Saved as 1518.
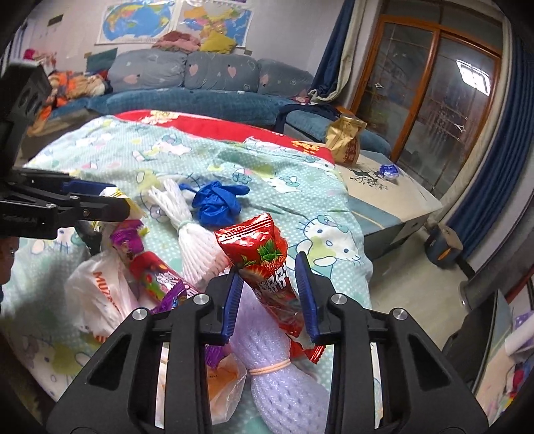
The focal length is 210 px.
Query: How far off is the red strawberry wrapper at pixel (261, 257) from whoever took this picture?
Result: 0.102m or so.
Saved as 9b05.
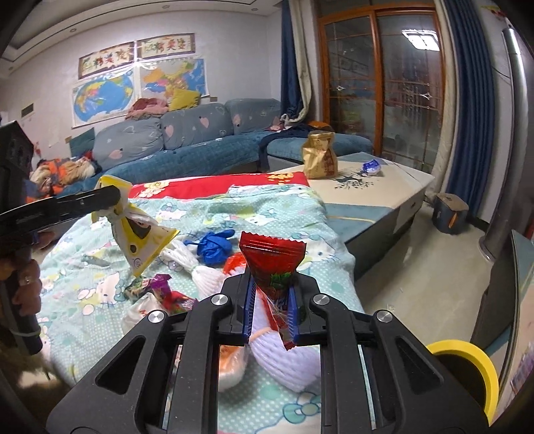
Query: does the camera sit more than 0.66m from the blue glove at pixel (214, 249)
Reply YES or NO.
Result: NO
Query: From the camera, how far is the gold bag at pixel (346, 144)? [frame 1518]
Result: Roughly 0.883m.
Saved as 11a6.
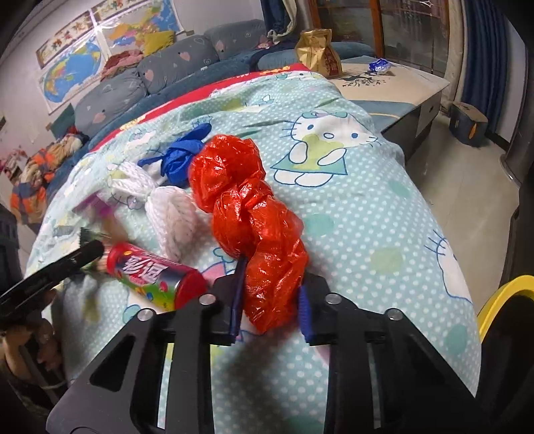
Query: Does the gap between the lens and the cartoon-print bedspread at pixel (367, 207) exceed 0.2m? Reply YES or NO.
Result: NO
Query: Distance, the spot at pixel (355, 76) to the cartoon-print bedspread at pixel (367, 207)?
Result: Straight line: 0.941m.
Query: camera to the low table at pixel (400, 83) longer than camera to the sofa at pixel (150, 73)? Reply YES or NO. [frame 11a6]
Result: NO
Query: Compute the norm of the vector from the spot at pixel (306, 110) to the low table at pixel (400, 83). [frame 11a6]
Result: It's about 0.845m.
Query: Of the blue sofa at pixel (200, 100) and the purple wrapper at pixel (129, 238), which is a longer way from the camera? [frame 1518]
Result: That would be the blue sofa.
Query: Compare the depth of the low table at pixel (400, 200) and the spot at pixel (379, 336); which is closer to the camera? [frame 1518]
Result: I'd say the spot at pixel (379, 336).
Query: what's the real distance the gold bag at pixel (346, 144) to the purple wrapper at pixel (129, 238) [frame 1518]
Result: Looks like 0.953m.
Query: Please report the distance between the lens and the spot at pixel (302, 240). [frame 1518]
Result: The depth is 0.265m.
